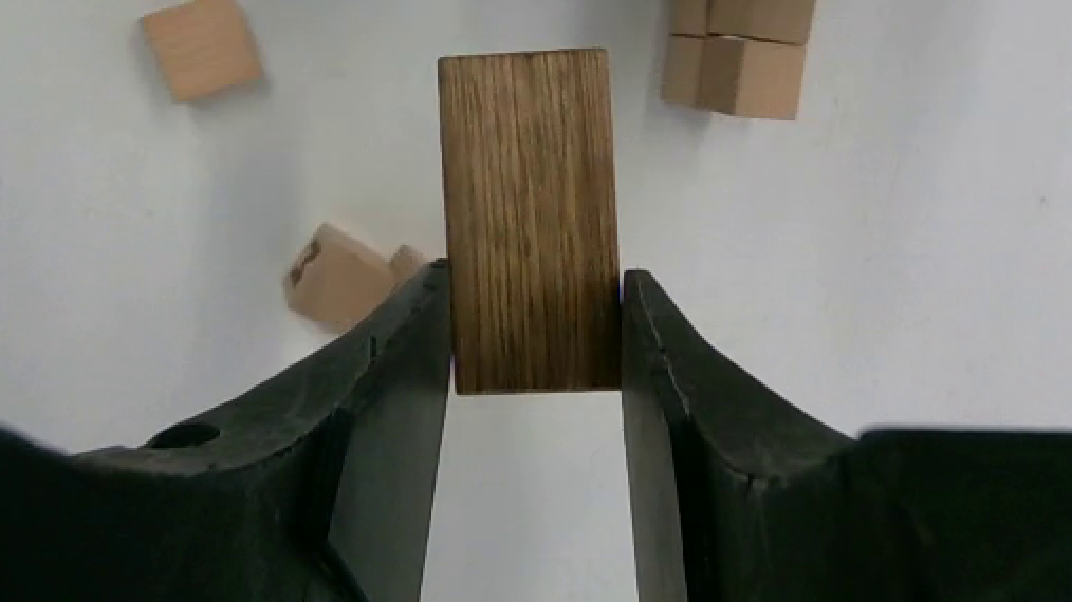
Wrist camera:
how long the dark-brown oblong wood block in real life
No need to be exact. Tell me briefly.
Best guess, 0.06 m.

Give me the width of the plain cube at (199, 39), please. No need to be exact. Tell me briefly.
About 0.03 m, judging by the image.

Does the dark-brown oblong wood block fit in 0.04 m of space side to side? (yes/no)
yes

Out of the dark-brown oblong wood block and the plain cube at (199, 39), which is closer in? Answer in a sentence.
That's the dark-brown oblong wood block.

